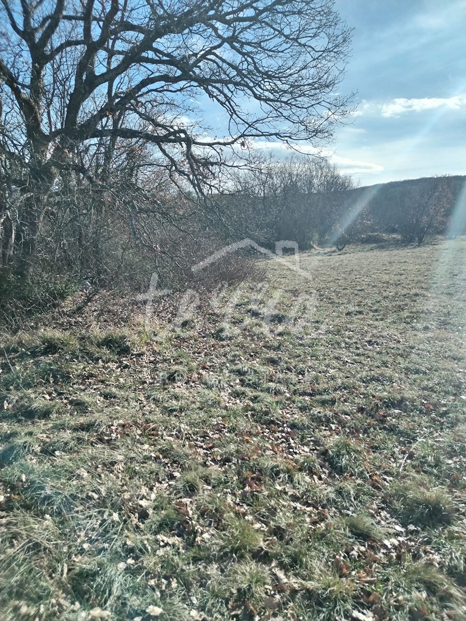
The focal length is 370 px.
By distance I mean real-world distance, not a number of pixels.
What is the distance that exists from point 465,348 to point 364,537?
210 inches

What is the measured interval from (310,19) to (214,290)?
6.67 meters

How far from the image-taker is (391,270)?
53.6 feet

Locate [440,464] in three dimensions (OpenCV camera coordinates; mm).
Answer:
(2182, 1621, 3875)

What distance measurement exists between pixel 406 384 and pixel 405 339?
7.28 ft

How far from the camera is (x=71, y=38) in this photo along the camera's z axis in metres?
8.31

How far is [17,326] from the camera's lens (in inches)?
264

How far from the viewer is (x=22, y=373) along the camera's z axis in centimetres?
511

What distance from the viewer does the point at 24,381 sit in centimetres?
496

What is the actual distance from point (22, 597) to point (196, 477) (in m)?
1.53

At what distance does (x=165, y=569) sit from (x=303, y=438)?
2.16 metres

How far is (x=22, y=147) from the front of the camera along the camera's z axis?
19.9 ft

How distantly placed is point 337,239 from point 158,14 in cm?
2809

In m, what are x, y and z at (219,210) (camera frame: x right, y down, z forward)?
(-0.29, -2.18, 8.00)

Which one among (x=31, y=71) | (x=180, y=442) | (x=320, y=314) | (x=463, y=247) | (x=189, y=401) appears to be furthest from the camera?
(x=463, y=247)

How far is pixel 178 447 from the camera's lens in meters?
3.88

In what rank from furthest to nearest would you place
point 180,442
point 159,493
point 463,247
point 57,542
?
point 463,247, point 180,442, point 159,493, point 57,542

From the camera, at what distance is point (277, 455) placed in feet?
12.8

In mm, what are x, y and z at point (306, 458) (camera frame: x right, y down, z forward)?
(773, 1565, 3887)

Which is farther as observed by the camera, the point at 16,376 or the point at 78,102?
the point at 78,102

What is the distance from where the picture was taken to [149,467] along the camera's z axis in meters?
3.56

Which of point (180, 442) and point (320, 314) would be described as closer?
point (180, 442)

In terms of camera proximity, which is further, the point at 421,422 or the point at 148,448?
the point at 421,422
